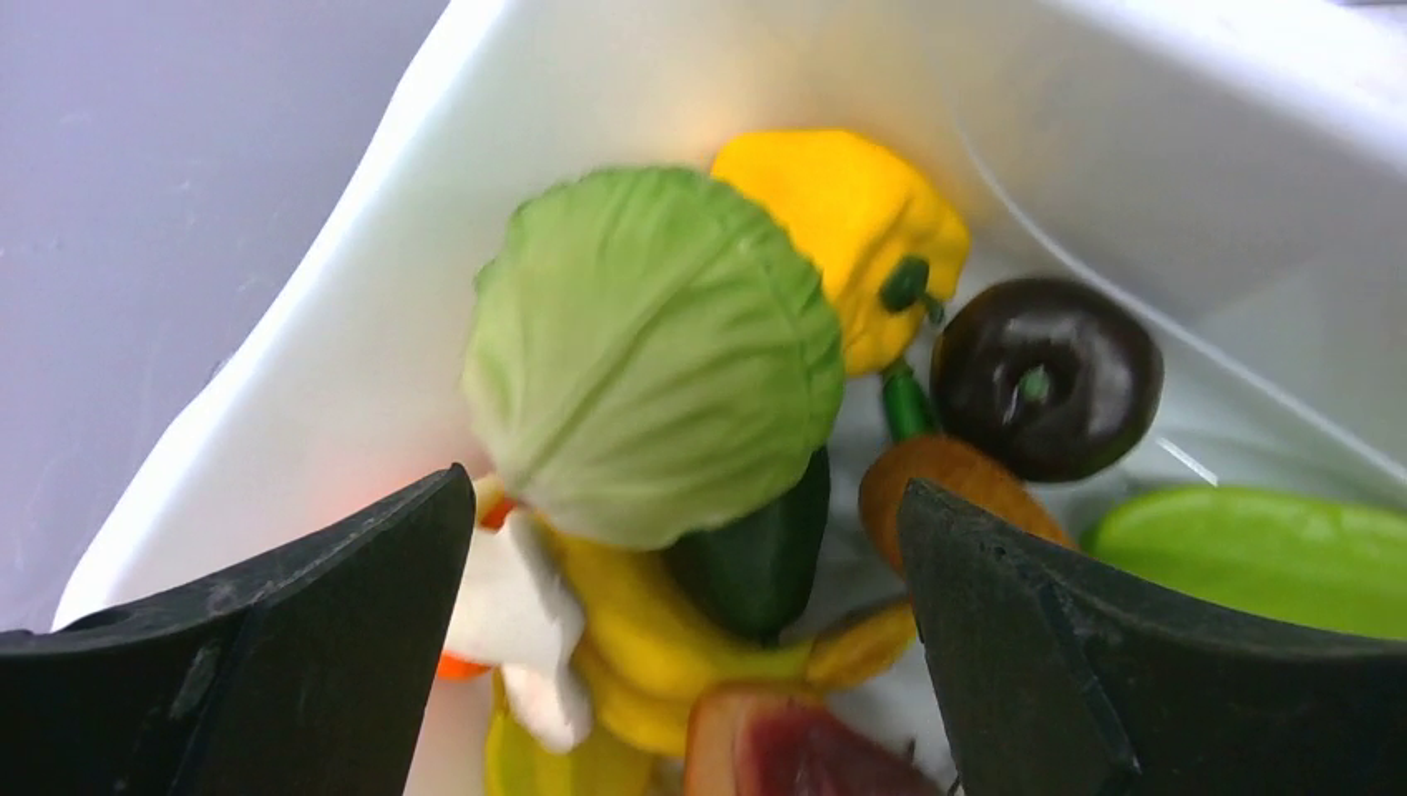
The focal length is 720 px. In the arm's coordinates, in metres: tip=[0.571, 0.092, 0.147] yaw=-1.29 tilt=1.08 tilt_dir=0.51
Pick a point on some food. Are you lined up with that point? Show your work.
Food: pixel (1047, 360)
Going straight down, the gripper lands at: (715, 497)
Gap right in the image: about 0.074 m
Gap up in the image: about 0.037 m
Image right, in the arm's axes = (cos(yaw), sin(yaw)) = (cos(-1.29), sin(-1.29)) = (0.277, -0.961)
Image up, in the arm's axes = (-sin(yaw), cos(yaw)) = (0.961, 0.277)
Move = gap right * image right + gap up * image up = 0.074 * (0.277, -0.961) + 0.037 * (0.961, 0.277) = (0.056, -0.061) m
New position = tip + move = (0.571, 0.092) + (0.056, -0.061) = (0.627, 0.031) m
Length of the move = sqrt(0.056^2 + (-0.061)^2) = 0.083 m
Lined up (within 0.02 m)? 0.083 >= 0.02, so no
